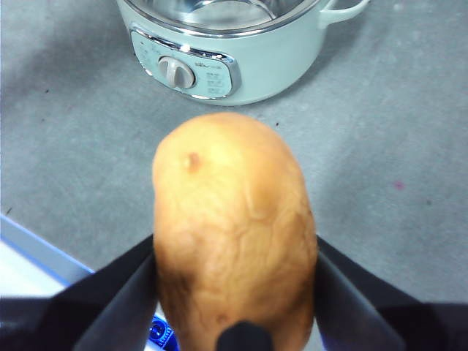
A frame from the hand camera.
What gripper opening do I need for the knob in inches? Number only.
1.0

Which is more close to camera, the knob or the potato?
potato

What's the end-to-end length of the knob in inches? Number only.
1.5

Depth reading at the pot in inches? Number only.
12.1

